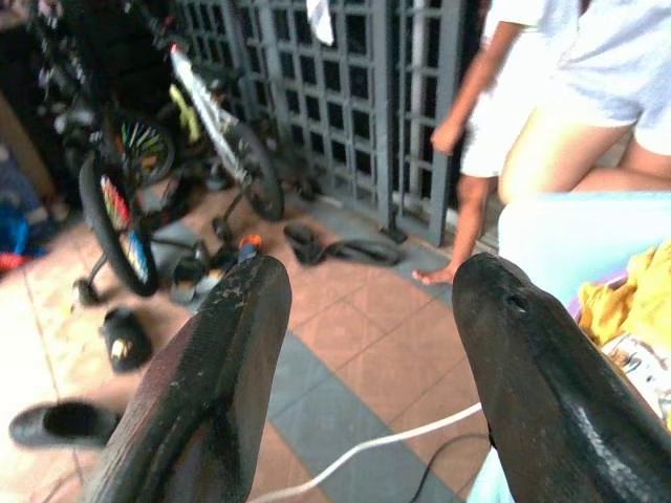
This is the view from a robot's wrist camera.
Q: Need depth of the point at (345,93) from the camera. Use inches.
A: 51.6 in
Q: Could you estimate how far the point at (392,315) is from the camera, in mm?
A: 1132 mm
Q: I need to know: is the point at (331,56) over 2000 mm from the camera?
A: No
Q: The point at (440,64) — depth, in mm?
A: 1043 mm
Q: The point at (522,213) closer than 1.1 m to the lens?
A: Yes
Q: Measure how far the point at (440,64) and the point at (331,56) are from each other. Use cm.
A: 39.0 cm
